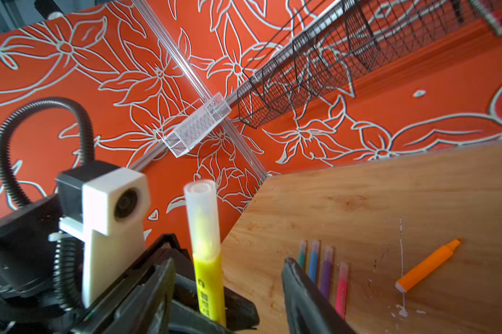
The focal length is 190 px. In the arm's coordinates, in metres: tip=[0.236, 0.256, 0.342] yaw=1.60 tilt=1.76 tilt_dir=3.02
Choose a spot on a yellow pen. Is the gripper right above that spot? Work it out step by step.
Yellow pen: pixel (209, 283)
Spot straight below the gripper: (226, 268)
Error right in the image ≈ -0.015 m
Error up in the image ≈ 0.005 m (measured in the arm's xy plane; from this camera angle, the point appears below the landing spot)
Image right, in the arm's axes = (cos(yaw), sin(yaw)) = (cos(1.60), sin(1.60)) = (-0.029, 1.000)
Image up, in the arm's axes = (-sin(yaw), cos(yaw)) = (-1.000, -0.029)
Move = error right · image right + error up · image up = -0.015 · (-0.029, 1.000) + 0.005 · (-1.000, -0.029) = (-0.005, -0.015) m
Target = tip + move = (0.236, 0.256) + (-0.005, -0.015) = (0.231, 0.241) m
Length of the move = √((-0.005)² + (-0.015)²) = 0.016 m
Lined up (within 0.02 m)? 0.016 < 0.02, so yes
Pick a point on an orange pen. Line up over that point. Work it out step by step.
Orange pen: pixel (427, 266)
Spot straight below the gripper: (226, 268)
Error right in the image ≈ 0.153 m
Error up in the image ≈ 0.171 m
Image right, in the arm's axes = (cos(yaw), sin(yaw)) = (cos(1.60), sin(1.60)) = (-0.029, 1.000)
Image up, in the arm's axes = (-sin(yaw), cos(yaw)) = (-1.000, -0.029)
Move = error right · image right + error up · image up = 0.153 · (-0.029, 1.000) + 0.171 · (-1.000, -0.029) = (-0.175, 0.148) m
Target = tip + move = (0.236, 0.256) + (-0.175, 0.148) = (0.061, 0.404) m
Length of the move = √((-0.175)² + 0.148²) = 0.229 m
Lined up already (within 0.02 m)? 0.229 ≥ 0.02, so no
